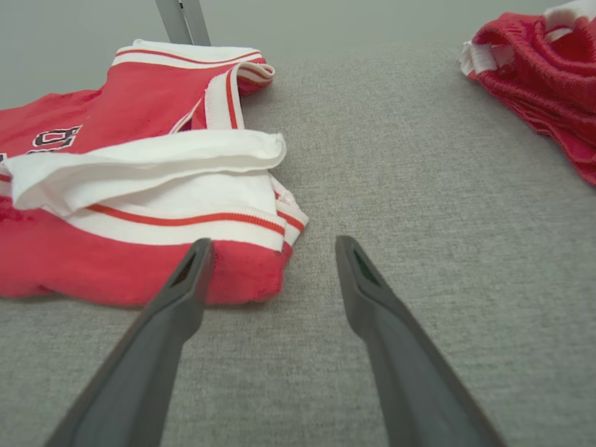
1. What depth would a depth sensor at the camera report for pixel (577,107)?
5.8 inches
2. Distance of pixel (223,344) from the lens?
4.3 inches
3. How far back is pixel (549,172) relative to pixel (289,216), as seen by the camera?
0.8 inches
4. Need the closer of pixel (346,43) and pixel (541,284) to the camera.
Pixel (541,284)
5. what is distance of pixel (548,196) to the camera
5.6 inches
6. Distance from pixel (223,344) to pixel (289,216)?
2.3 inches
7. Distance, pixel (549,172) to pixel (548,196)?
0.7 inches
